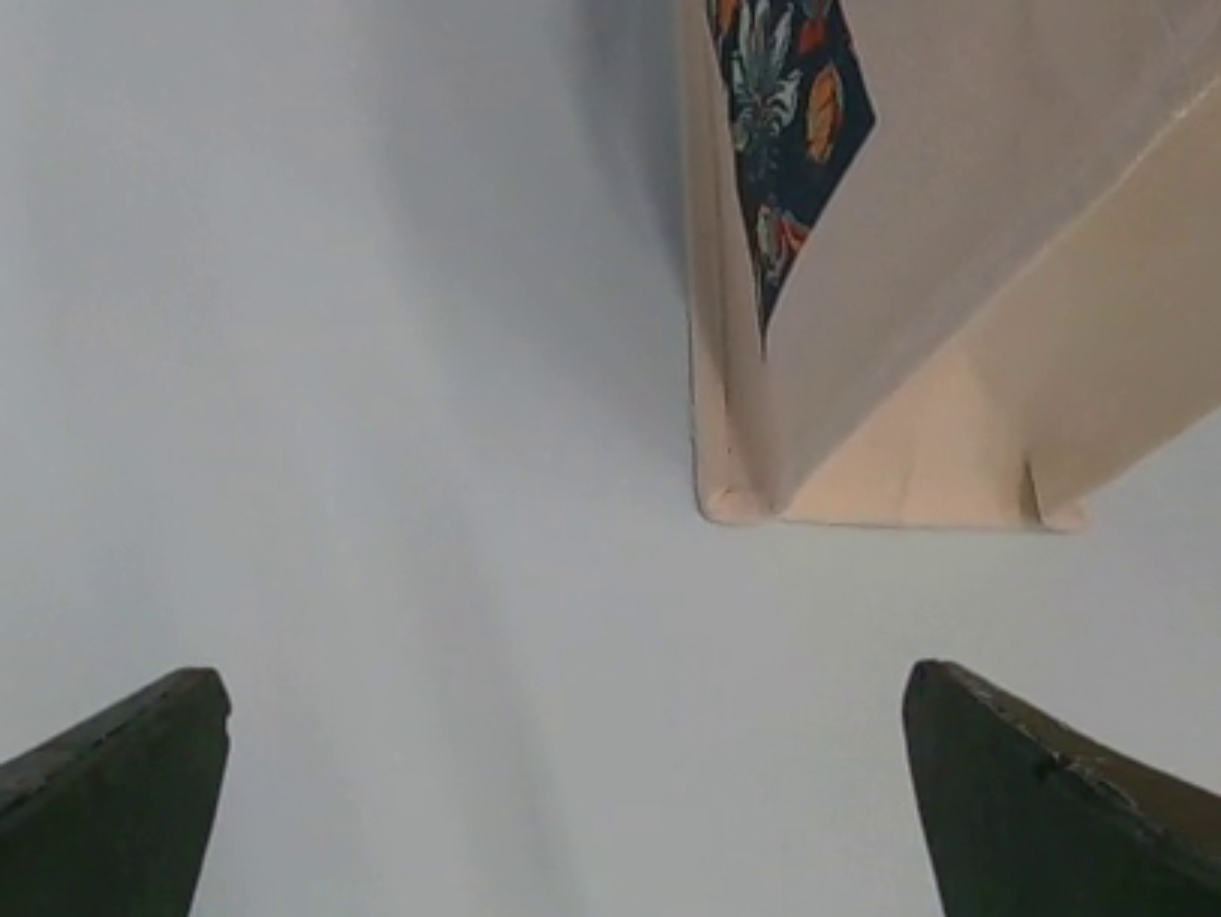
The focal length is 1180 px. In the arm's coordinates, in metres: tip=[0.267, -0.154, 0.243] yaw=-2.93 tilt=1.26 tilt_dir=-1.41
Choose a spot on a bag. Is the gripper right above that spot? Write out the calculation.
Bag: pixel (1078, 112)
Where the gripper would land: (442, 883)
Gap right in the image ≈ 0.110 m
Gap up in the image ≈ 0.131 m
Image right, in the arm's axes = (cos(yaw), sin(yaw)) = (cos(-2.93), sin(-2.93)) = (-0.978, -0.210)
Image up, in the arm's axes = (-sin(yaw), cos(yaw)) = (0.210, -0.978)
Move = gap right * image right + gap up * image up = 0.110 * (-0.978, -0.210) + 0.131 * (0.210, -0.978) = (-0.080, -0.151) m
Goal = tip + move = (0.267, -0.154) + (-0.080, -0.151) = (0.187, -0.305) m
Distance to move = sqrt((-0.080)^2 + (-0.151)^2) = 0.171 m
Lined up (within 0.02 m)? 0.171 >= 0.02, so no
